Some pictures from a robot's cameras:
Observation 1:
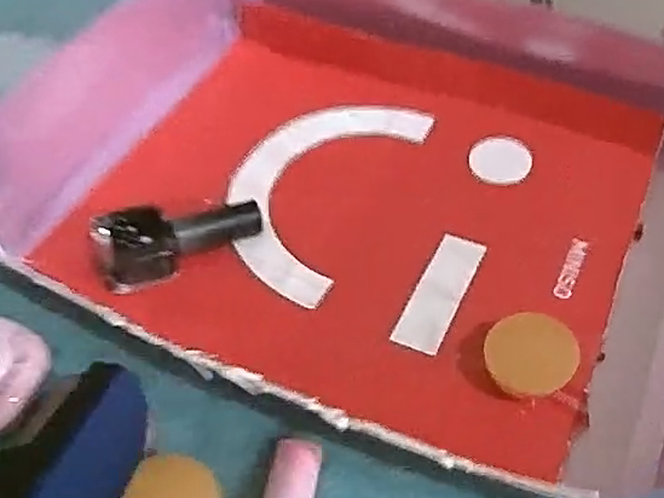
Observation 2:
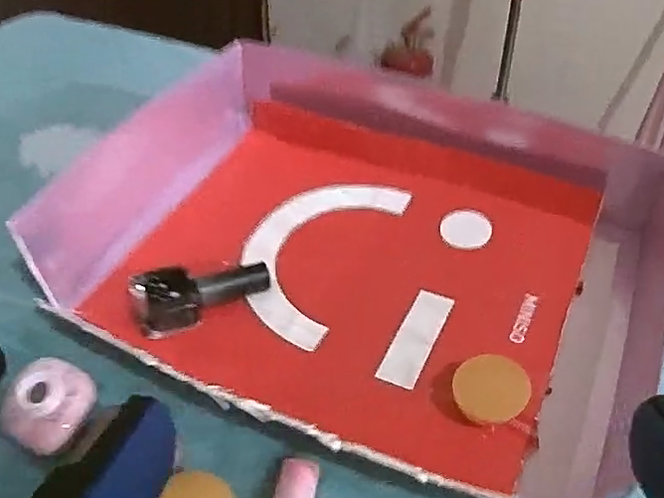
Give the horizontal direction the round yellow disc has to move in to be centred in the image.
left
